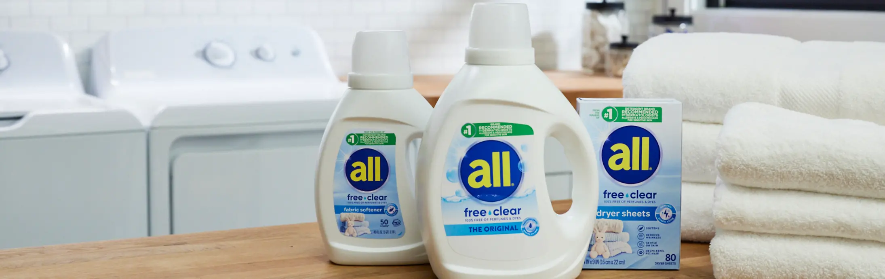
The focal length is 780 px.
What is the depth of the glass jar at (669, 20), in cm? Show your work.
Edge pixels: (651, 23), (692, 18)
Actual size ≈ 12.2 cm
Apparent size = sqrt((692 - 651)^2 + (23 - 18)^2) = 41 px
Distance from the camera = focal length * actual size / apparent size = 780 * 12.2 / 41 = 232.1 cm
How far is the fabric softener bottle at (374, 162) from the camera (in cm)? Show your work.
Edge pixels: (377, 30), (369, 265)
Actual size ≈ 19.9 cm
Apparent size = sqrt((377 - 369)^2 + (265 - 30)^2) = 235 px
Distance from the camera = focal length * actual size / apparent size = 780 * 19.9 / 235 = 66.1 cm
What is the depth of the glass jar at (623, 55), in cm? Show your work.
Edge pixels: (627, 36), (607, 74)
Actual size ≈ 13.0 cm
Apparent size = sqrt((627 - 607)^2 + (74 - 36)^2) = 43 px
Distance from the camera = focal length * actual size / apparent size = 780 * 13.0 / 43 = 235.8 cm
